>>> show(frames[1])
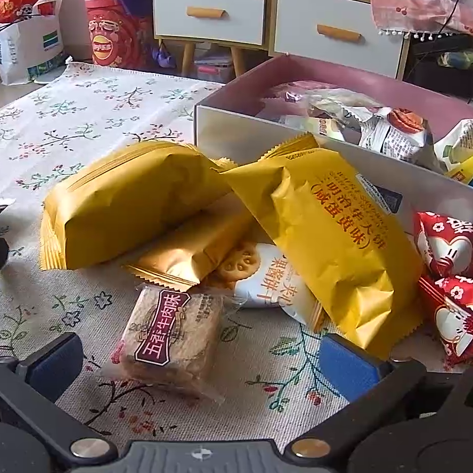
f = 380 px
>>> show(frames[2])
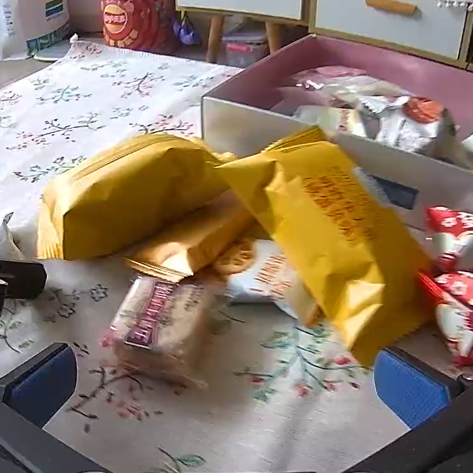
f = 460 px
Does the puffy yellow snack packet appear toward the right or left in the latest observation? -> Right.
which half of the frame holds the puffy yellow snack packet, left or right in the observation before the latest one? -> Left.
